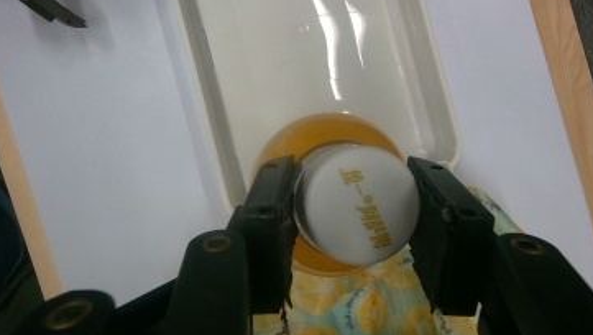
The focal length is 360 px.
### ok so the tray at pixel (206, 122) and pixel (441, 197), which one is further away from the camera in this shot
If it isn't there, say N/A.
tray at pixel (206, 122)

### Does this frame include the bottle? Answer yes or no.
yes

